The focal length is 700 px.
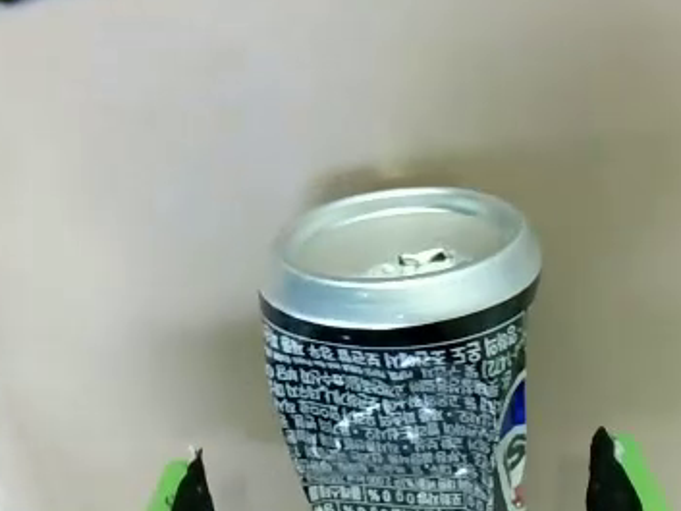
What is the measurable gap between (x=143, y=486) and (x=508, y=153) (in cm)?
13.1

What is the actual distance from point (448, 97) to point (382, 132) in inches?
0.59

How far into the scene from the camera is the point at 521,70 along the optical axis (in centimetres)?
13.4

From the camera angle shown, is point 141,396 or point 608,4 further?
point 141,396

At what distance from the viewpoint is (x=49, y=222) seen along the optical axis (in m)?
0.155

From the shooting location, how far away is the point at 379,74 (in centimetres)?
13.7

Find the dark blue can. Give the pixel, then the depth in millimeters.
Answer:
(402, 403), 114 millimeters

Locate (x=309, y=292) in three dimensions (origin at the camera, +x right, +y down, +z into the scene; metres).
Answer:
(-0.005, 0.006, 0.113)

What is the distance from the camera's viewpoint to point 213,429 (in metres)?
0.174

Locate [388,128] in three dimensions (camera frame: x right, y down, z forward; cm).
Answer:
(1.0, -2.6, 14.1)

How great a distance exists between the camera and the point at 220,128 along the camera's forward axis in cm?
14.4

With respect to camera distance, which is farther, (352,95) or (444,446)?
(352,95)

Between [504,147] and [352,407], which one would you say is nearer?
[352,407]

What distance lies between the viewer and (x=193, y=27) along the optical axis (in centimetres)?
13.6

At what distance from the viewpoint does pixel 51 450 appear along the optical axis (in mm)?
183

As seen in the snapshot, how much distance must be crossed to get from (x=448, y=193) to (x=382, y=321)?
0.032 metres

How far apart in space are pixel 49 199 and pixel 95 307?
29 millimetres

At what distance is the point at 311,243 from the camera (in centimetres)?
12.2
